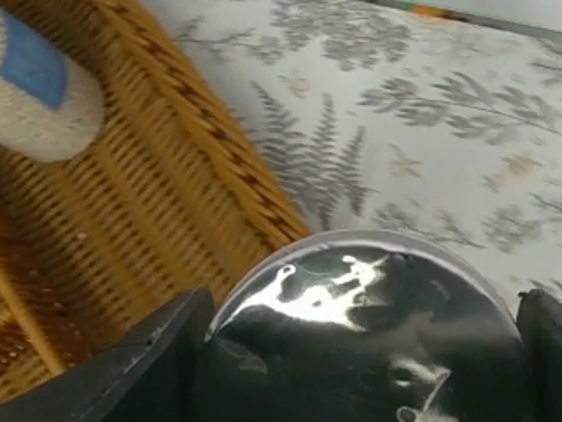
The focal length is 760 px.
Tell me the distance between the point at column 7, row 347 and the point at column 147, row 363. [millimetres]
321 millimetres

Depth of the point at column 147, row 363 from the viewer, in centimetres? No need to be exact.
10 centimetres

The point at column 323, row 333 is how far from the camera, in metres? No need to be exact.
0.11 metres

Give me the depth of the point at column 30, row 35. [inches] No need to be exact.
15 inches

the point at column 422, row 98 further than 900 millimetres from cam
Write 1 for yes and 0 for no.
0

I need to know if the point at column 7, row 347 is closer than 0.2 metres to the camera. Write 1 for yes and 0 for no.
0

